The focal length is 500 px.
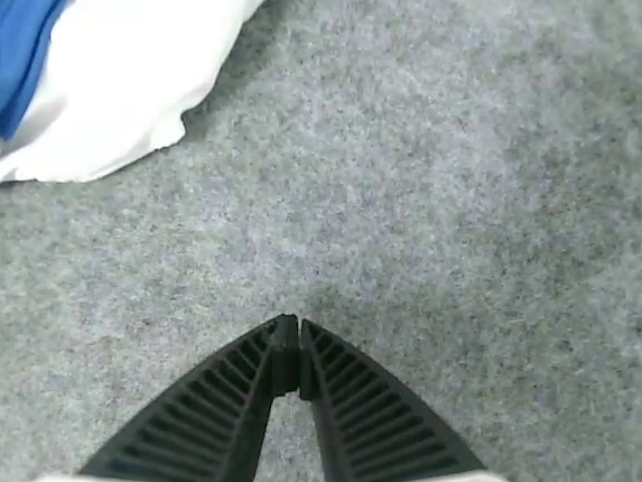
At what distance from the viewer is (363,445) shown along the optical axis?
0.274ft

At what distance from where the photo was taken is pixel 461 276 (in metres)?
0.14

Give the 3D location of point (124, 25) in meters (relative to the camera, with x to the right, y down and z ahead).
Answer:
(-0.051, -0.056, 0.134)

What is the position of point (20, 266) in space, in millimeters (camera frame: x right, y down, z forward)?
(-82, 7, 141)

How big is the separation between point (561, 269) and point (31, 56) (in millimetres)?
154

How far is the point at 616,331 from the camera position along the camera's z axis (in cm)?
13.4

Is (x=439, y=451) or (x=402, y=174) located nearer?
(x=439, y=451)

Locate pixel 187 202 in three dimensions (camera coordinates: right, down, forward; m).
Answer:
(-0.037, -0.011, 0.142)

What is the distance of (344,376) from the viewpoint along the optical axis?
0.10 m

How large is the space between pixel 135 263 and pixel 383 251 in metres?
0.07

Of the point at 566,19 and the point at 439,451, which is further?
the point at 566,19

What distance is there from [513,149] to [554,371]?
0.06 metres

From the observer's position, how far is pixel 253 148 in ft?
0.47

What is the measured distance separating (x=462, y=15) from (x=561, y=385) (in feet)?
0.35

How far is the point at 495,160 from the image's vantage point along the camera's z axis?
0.14 m

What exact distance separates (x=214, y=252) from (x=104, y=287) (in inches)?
1.23

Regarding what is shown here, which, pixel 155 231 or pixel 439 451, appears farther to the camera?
pixel 155 231

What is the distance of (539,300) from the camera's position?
0.14m

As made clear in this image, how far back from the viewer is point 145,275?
14.0cm

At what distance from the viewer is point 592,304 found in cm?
13.5
